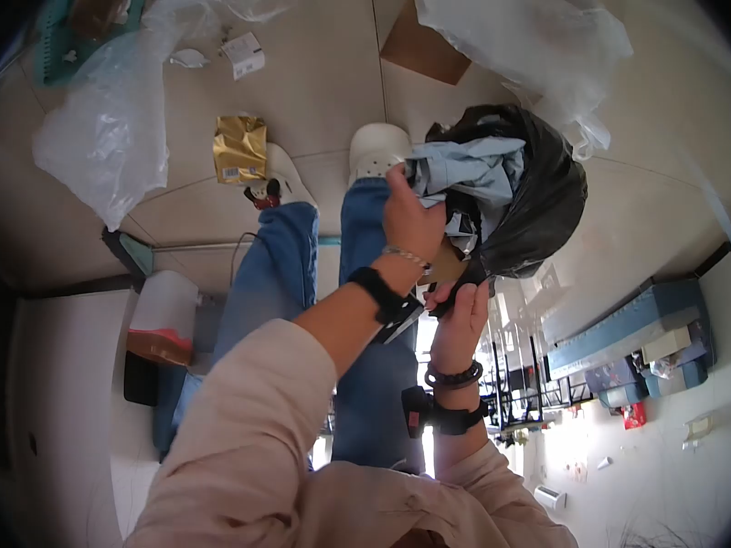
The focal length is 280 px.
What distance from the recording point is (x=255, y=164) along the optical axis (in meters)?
0.44

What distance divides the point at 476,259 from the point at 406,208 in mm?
94

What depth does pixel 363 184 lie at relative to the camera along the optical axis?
0.51 metres

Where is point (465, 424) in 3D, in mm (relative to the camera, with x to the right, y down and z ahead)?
(116, 175, 277)

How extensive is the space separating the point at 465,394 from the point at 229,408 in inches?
9.46

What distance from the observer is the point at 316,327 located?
26.5cm

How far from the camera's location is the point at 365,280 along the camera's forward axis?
28.1 cm

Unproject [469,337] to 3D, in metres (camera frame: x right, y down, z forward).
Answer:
(0.111, 0.067, 0.279)

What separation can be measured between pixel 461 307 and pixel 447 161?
15.2cm

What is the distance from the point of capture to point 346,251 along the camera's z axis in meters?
0.53

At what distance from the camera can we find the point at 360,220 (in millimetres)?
527

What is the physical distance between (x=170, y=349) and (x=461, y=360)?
0.94 metres

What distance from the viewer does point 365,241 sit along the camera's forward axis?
1.750 feet

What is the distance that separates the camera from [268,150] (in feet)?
1.49

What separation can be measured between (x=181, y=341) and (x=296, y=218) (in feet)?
2.29

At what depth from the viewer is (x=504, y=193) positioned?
304mm

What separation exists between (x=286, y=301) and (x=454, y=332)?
0.936ft

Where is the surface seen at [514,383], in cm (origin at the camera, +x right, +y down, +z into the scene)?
(203.7, 148.6, 324.2)
